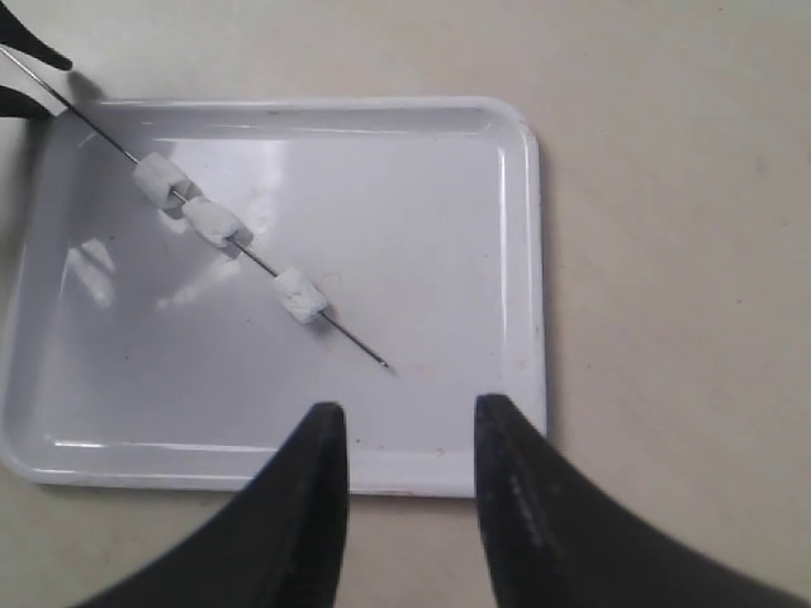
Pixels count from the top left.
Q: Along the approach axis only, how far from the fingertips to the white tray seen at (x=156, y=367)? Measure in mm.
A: Something like 175 millimeters.
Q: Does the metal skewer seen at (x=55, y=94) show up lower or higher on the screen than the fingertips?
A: In the image, the metal skewer seen at (x=55, y=94) appears higher than the fingertips.
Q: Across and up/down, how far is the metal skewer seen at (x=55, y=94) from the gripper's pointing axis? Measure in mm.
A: The gripper should go 191 millimeters to the left and 47 millimeters up.
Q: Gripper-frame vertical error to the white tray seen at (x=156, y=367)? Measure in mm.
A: The TCP, moving up or down in gripper coordinates to center on the white tray seen at (x=156, y=367), needs to go 76 millimeters down.
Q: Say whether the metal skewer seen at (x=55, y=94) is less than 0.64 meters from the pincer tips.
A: Yes.
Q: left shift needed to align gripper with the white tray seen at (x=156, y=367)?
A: Yes.
